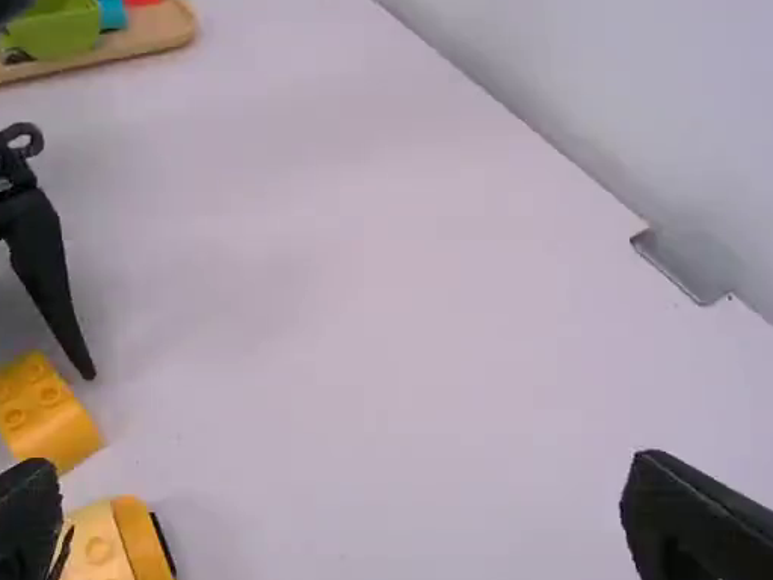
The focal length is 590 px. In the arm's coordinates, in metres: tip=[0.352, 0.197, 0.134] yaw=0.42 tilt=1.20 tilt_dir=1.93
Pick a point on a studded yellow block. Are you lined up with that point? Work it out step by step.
Studded yellow block: at (26, 399)
Where the gripper would land if it went straight down: below the image
Error right in the image ~ -0.119 m
Error up in the image ~ 0.094 m
Image right, in the arm's axes = (cos(yaw), sin(yaw)) = (cos(0.42), sin(0.42)) = (0.913, 0.408)
Image up, in the arm's axes = (-sin(yaw), cos(yaw)) = (-0.408, 0.913)
Move = error right * image right + error up * image up = -0.119 * (0.913, 0.408) + 0.094 * (-0.408, 0.913) = (-0.147, 0.037) m
Target = tip + move = (0.352, 0.197) + (-0.147, 0.037) = (0.205, 0.234) m
Length of the move = sqrt((-0.147)**2 + 0.037**2) = 0.152 m
Lined up (within 0.02 m)? 0.152 >= 0.02, so no
